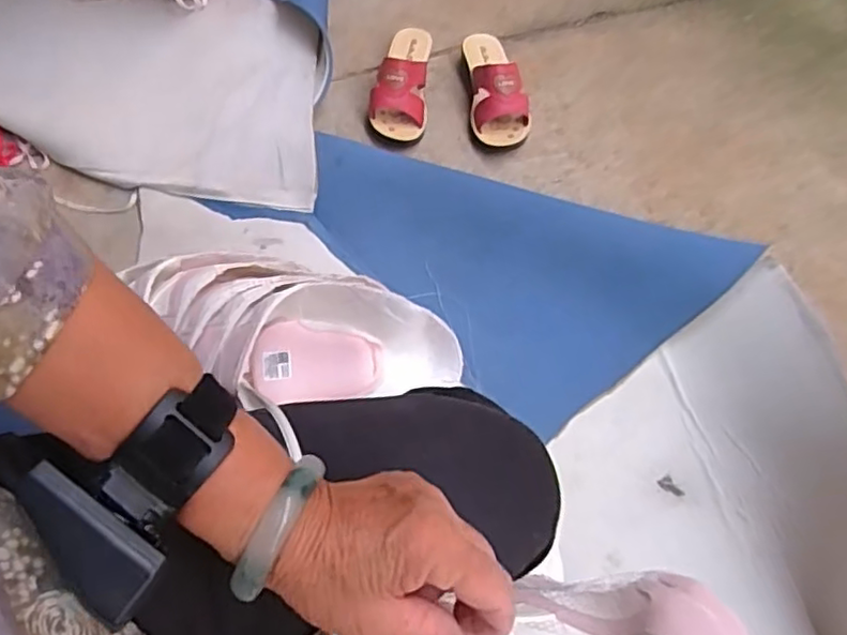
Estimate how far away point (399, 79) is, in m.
0.979
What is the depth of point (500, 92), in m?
0.966
